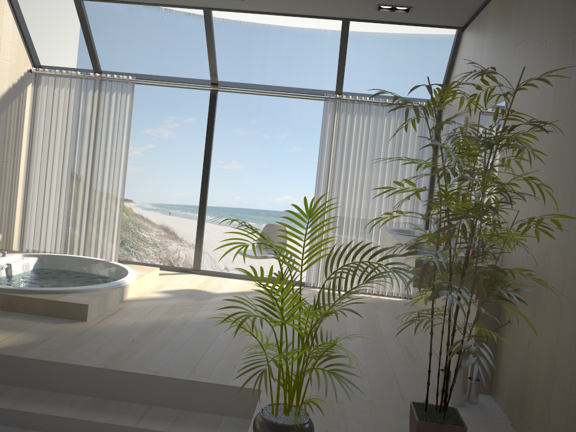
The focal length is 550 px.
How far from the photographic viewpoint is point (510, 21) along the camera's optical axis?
3675 millimetres

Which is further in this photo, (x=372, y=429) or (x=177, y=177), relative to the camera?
(x=177, y=177)

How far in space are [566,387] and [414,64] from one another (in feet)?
46.7

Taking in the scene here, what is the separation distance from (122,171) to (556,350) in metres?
4.80

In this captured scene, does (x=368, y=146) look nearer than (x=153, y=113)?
Yes

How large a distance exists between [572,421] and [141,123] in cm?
1456

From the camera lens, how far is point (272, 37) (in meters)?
16.0

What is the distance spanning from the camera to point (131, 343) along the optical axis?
3663 mm

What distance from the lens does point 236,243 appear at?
8.47ft

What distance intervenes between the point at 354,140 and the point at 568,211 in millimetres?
3469

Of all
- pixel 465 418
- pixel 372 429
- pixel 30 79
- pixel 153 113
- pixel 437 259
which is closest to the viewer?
pixel 437 259

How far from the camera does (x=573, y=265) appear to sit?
8.02 ft

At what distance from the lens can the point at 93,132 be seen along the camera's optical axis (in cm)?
610

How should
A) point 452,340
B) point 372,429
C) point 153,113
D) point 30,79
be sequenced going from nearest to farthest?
point 452,340 < point 372,429 < point 30,79 < point 153,113

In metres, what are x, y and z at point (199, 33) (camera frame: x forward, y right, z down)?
(15.72, -2.56, -5.29)

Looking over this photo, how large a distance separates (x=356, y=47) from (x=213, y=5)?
1134 cm

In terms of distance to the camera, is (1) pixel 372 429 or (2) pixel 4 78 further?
(2) pixel 4 78

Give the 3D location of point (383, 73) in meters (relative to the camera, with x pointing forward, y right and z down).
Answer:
(15.72, 2.76, -4.11)

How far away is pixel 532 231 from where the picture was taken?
2959mm

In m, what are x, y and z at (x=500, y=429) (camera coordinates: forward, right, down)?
(2.95, 1.11, 1.11)

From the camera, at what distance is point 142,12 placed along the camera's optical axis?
594 inches

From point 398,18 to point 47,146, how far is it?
13.2 ft

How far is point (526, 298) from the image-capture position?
297 cm
